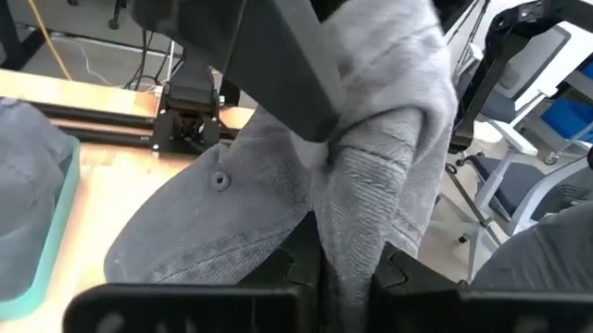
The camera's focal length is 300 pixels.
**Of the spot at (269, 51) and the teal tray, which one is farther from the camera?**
the teal tray

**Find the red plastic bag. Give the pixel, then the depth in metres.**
I don't see any red plastic bag in this image.

